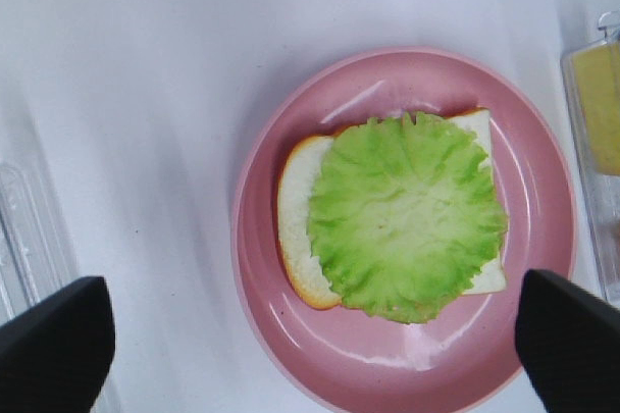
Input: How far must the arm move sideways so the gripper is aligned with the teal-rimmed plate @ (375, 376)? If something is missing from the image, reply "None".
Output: None
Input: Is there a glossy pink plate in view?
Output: Yes.
